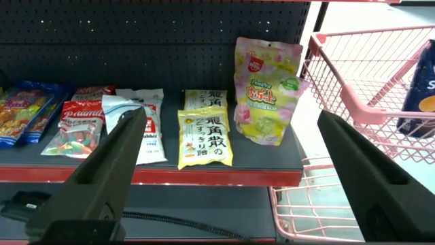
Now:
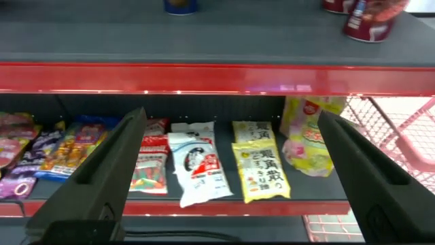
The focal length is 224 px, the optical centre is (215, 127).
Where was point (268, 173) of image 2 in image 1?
[209, 139]
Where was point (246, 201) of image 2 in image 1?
[179, 167]
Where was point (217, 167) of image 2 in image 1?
[152, 131]
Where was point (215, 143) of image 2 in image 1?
[159, 110]
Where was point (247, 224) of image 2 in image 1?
[208, 206]
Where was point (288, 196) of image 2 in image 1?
[229, 163]
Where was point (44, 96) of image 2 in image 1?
out of view
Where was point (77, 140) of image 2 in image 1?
[7, 104]
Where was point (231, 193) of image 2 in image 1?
[164, 159]
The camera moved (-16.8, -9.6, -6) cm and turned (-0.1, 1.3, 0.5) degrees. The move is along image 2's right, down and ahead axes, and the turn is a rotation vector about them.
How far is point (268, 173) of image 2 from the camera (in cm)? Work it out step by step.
Same point in image 1: (209, 139)
Lens distortion: small
Without the rotation = (209, 139) rotated by (0.1, -1.3, -0.5) degrees = (204, 139)
Parallax in x = 204 - 268 = -64 px
Pixels from centre = 204 - 215 = -11 px
Depth = (focal length * move right - pixels from centre * move ahead) / parallax = (224 * (-16.8) - (-11) * (-6)) / (-64) = (-3763.2 - 66) / (-64) = -3829.2 / (-64) = 59.8 cm
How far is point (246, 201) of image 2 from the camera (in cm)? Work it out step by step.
Same point in image 1: (179, 167)
Lens distortion: small
Without the rotation = (179, 167) rotated by (0.1, -1.3, -0.5) degrees = (174, 167)
Parallax in x = 174 - 246 = -72 px
Pixels from centre = 174 - 215 = -41 px
Depth = (focal length * move right - pixels from centre * move ahead) / parallax = (224 * (-16.8) - (-41) * (-6)) / (-72) = (-3763.2 - 246) / (-72) = -4009.2 / (-72) = 55.7 cm
